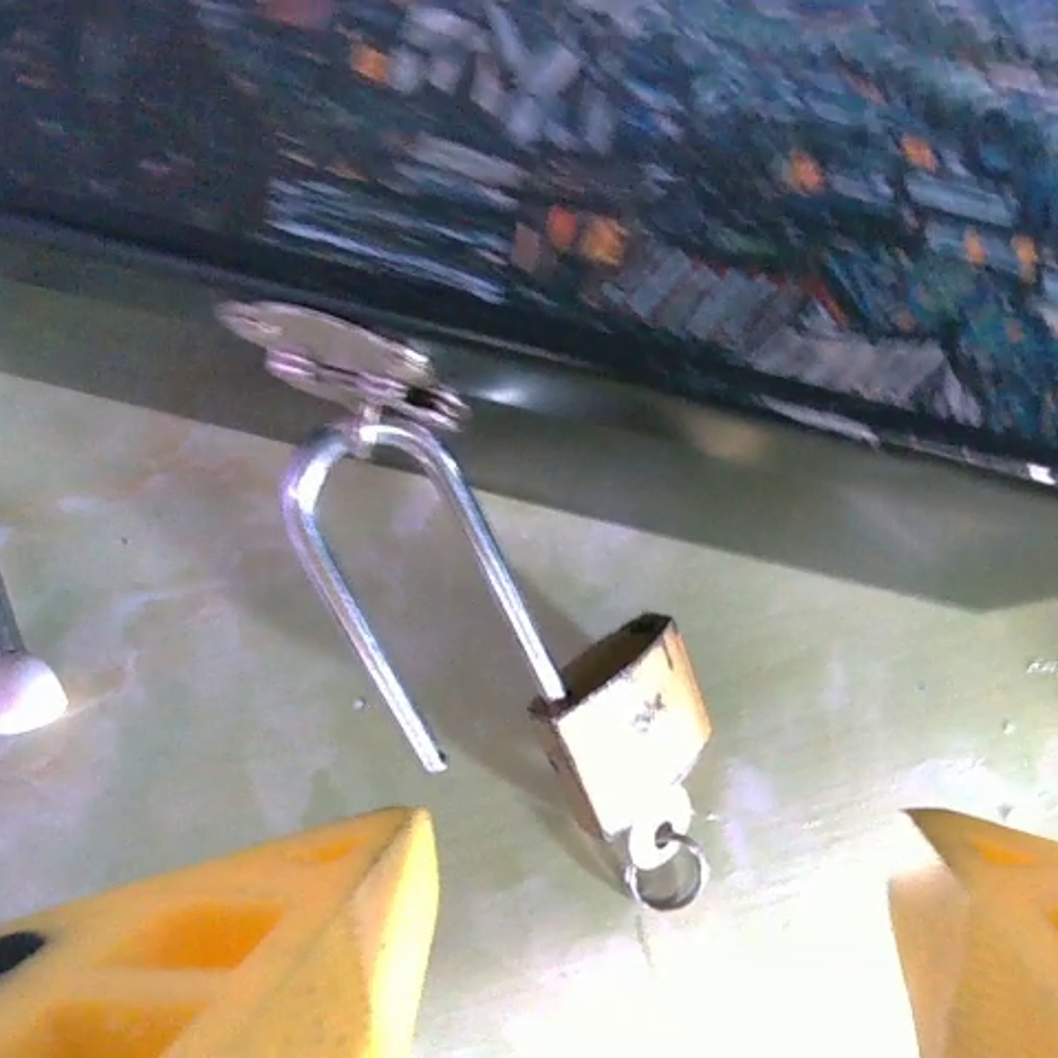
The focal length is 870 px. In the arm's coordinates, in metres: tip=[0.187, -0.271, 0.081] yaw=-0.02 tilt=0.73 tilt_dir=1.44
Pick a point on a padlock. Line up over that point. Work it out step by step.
Padlock: at (633, 715)
Spot straight below the gripper: (630, 772)
Error right in the picture ≈ 0.000 m
Error up in the picture ≈ 0.009 m
Picture right, in the arm's axes = (cos(yaw), sin(yaw)) = (cos(-0.02), sin(-0.02)) = (1.000, -0.020)
Picture up, in the arm's axes = (-sin(yaw), cos(yaw)) = (0.020, 1.000)
Move = error right · picture right + error up · picture up = 0.000 · (1.000, -0.020) + 0.009 · (0.020, 1.000) = (0.000, 0.009) m
New position = tip + move = (0.187, -0.271) + (0.000, 0.009) = (0.187, -0.262) m
Distance to move = √(0.000² + 0.009²) = 0.009 m
Lined up to begin with (within 0.02 m)? 0.009 < 0.02, so yes
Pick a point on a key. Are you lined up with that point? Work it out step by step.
Key: at (664, 851)
Spot straight below the gripper: (630, 772)
Error right in the picture ≈ 0.008 m
Error up in the picture ≈ -0.015 m
Picture right, in the arm's axes = (cos(yaw), sin(yaw)) = (cos(-0.02), sin(-0.02)) = (1.000, -0.020)
Picture up, in the arm's axes = (-sin(yaw), cos(yaw)) = (0.020, 1.000)
Move = error right · picture right + error up · picture up = 0.008 · (1.000, -0.020) + (-0.015) · (0.020, 1.000) = (0.008, -0.015) m
New position = tip + move = (0.187, -0.271) + (0.008, -0.015) = (0.195, -0.286) m
Distance to move = √(0.008² + (-0.015)²) = 0.017 m
Lined up (within 0.02 m)? 0.017 < 0.02, so yes
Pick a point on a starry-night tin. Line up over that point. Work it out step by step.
Starry-night tin: at (827, 199)
Spot straight below the gripper: (630, 772)
Error right in the picture ≈ 0.016 m
Error up in the picture ≈ 0.063 m
Picture right, in the arm's axes = (cos(yaw), sin(yaw)) = (cos(-0.02), sin(-0.02)) = (1.000, -0.020)
Picture up, in the arm's axes = (-sin(yaw), cos(yaw)) = (0.020, 1.000)
Move = error right · picture right + error up · picture up = 0.016 · (1.000, -0.020) + 0.063 · (0.020, 1.000) = (0.017, 0.063) m
New position = tip + move = (0.187, -0.271) + (0.017, 0.063) = (0.204, -0.208) m
Distance to move = √(0.017² + 0.063²) = 0.065 m
Lined up to begin with (within 0.02 m)? 0.065 ≥ 0.02, so no
